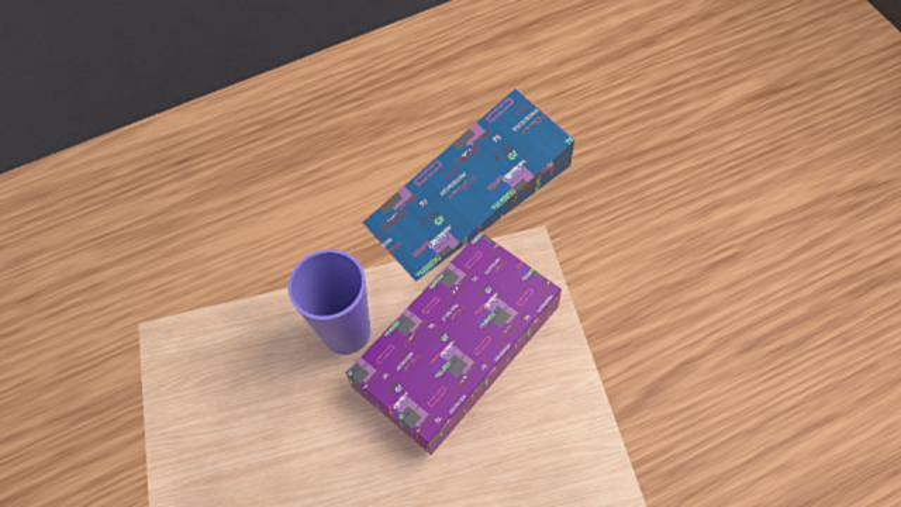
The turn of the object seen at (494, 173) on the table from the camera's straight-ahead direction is 55°.
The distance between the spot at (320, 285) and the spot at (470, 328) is 14.4 cm.
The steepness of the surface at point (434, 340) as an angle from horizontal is 0°.
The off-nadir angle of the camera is 29°.
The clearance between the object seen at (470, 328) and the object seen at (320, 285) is 1.6 cm.
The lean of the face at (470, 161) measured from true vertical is 78°.
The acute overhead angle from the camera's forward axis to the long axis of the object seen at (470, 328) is 45°.
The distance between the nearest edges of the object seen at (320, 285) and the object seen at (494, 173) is 6.1 cm.
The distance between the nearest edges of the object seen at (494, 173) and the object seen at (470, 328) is 1.6 cm.
